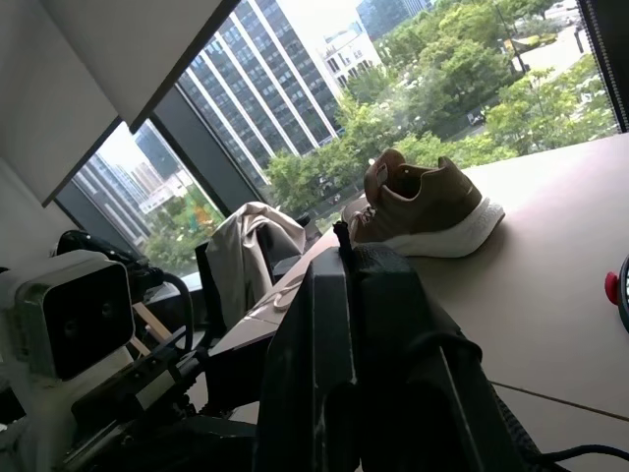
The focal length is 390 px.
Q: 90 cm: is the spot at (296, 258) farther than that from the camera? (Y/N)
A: Y
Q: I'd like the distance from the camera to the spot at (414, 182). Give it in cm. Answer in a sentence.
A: The spot at (414, 182) is at a depth of 47.3 cm.
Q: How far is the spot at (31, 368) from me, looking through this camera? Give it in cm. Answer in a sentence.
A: In camera coordinates, the spot at (31, 368) has a depth of 15.8 cm.
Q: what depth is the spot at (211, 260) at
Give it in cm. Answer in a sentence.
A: From where the picture was taken, the spot at (211, 260) is about 102.0 cm away.
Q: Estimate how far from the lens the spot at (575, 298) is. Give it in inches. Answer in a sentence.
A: In this image, the depth of the spot at (575, 298) is roughly 12.3 in.
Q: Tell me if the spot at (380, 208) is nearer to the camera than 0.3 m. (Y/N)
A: N
